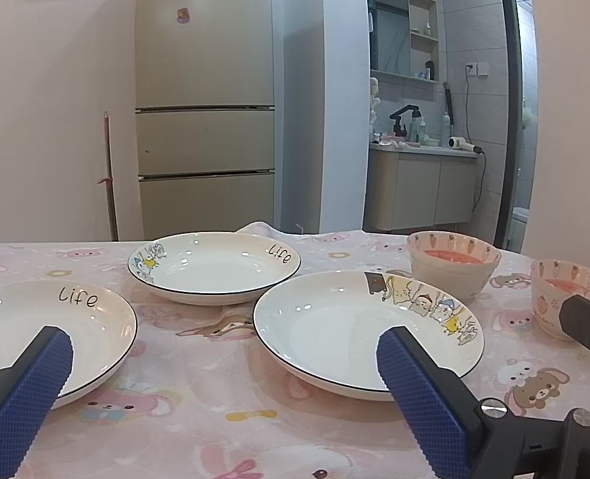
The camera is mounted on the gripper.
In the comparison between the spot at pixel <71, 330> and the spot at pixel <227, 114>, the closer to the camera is the spot at pixel <71, 330>.
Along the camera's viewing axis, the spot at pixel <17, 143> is 1.35 m out.
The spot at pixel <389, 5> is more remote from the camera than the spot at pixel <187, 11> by 0.81 m.
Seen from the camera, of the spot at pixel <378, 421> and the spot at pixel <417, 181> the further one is the spot at pixel <417, 181>.
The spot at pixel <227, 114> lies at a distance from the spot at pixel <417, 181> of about 1.04 m.
